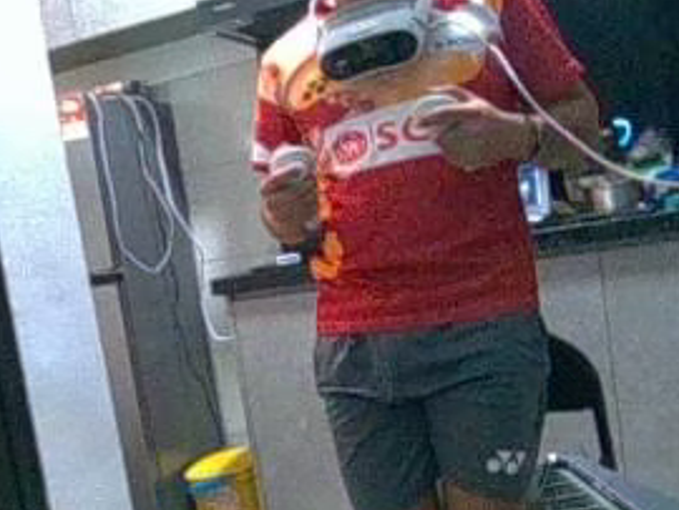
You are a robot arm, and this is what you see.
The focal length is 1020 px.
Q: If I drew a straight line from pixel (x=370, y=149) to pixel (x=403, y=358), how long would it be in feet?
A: 1.0 ft
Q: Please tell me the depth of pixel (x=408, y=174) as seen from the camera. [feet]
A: 4.8 ft
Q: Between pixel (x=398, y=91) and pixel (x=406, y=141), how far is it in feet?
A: 0.2 ft
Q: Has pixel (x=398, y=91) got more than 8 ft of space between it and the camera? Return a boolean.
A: false
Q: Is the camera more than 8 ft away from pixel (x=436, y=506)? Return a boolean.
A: false
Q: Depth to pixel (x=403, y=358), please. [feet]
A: 4.8 ft
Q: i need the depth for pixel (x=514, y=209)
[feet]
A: 4.9 ft
